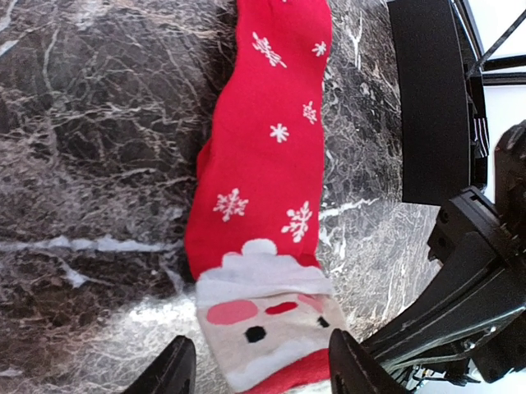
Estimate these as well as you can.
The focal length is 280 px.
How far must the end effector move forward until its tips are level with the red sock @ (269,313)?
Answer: 17 millimetres
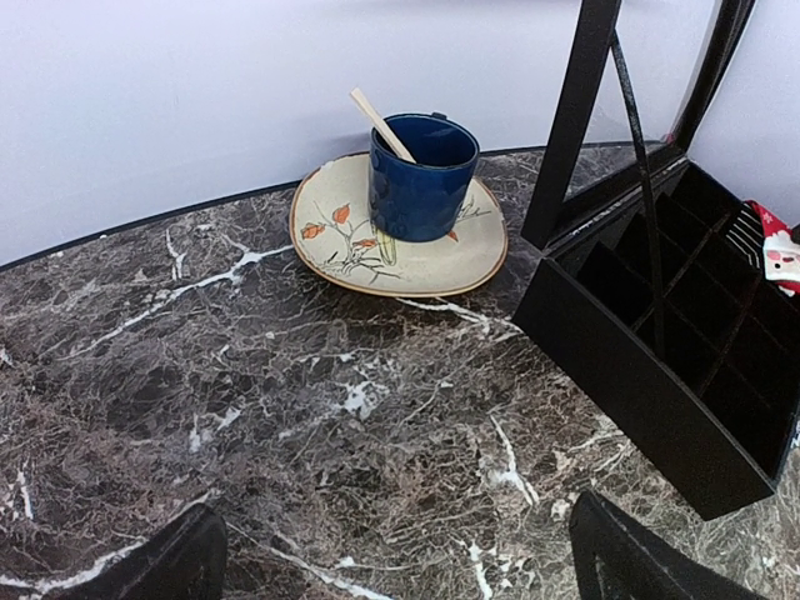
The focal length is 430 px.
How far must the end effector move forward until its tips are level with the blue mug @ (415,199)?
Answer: 276 millimetres
